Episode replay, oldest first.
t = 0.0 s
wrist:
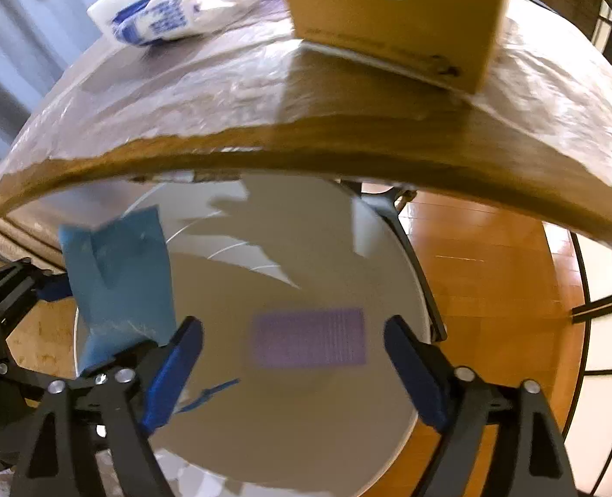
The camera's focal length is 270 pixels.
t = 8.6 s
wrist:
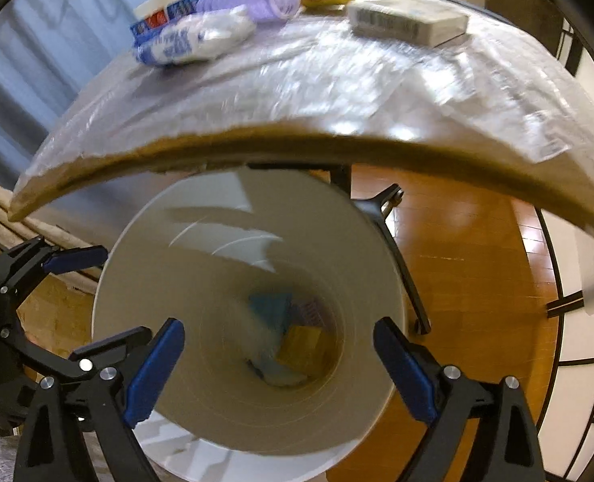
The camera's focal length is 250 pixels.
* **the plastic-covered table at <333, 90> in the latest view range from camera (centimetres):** 7.2
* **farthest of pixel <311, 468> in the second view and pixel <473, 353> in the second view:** pixel <473, 353> in the second view
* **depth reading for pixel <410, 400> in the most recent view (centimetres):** 6.8
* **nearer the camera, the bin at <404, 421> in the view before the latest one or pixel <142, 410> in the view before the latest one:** pixel <142, 410> in the view before the latest one
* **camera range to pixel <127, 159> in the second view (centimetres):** 8.6
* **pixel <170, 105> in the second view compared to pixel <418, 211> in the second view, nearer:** pixel <170, 105> in the second view
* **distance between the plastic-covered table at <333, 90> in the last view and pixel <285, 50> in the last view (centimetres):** 4.9
